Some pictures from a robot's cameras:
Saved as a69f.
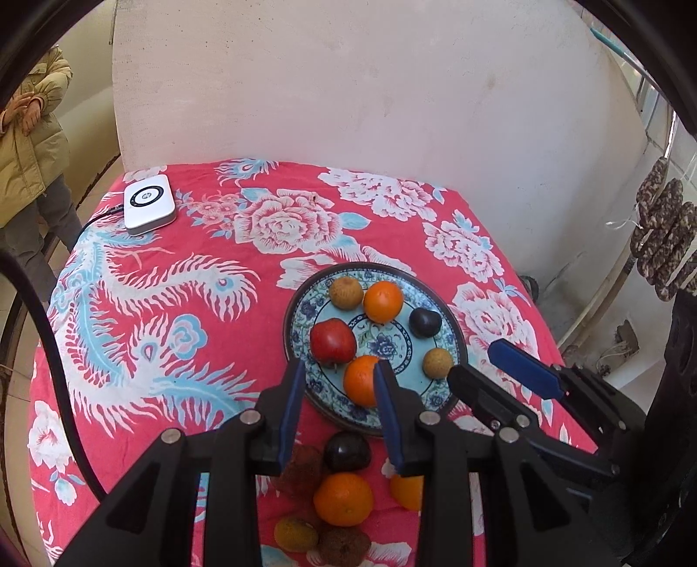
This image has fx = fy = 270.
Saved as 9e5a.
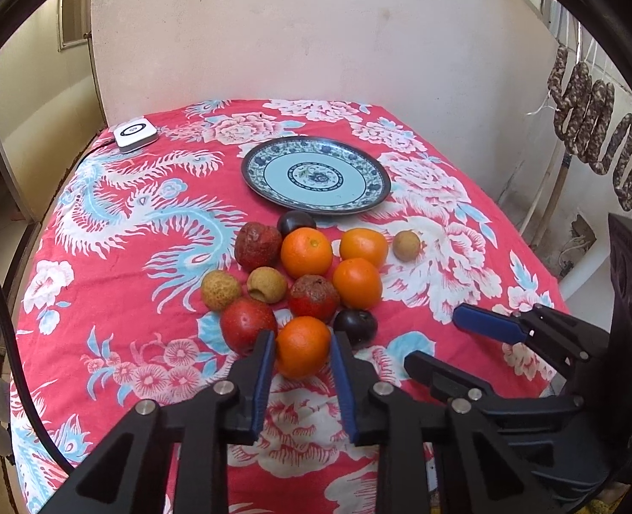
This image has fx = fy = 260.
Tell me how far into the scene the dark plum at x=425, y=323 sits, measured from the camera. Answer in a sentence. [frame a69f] Its depth is about 20.2 cm.
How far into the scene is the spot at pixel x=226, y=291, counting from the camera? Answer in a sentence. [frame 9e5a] The camera is 14.1 cm from the spot at pixel x=226, y=291.
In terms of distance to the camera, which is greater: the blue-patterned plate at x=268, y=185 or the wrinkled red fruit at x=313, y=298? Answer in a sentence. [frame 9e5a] It's the blue-patterned plate.
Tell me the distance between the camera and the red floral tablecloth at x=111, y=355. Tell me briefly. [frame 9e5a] Approximately 11.7 cm.
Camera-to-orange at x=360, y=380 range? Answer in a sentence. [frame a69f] Its depth is about 15.5 cm.
